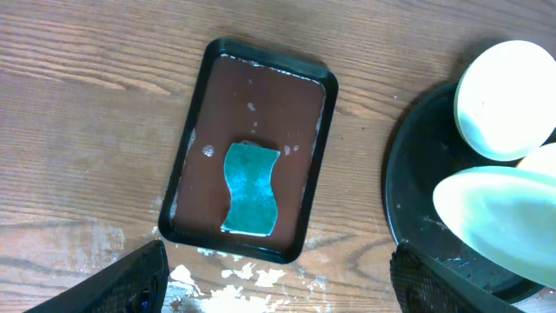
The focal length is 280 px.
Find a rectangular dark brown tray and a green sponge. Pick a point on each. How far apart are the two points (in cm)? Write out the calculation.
Rectangular dark brown tray: pixel (224, 46), depth: about 39.2 cm
Green sponge: pixel (249, 162), depth: about 37.9 cm
Difference in the image plane: about 16.5 cm
Depth difference = 39.2 - 37.9 = 1.3 cm
Distance = sqrt(difference in the image plane^2 + depth difference^2) = sqrt(16.5^2 + 1.3^2) = 16.6 cm
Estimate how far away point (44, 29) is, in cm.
37.3
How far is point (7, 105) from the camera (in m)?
0.360
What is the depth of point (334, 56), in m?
0.439
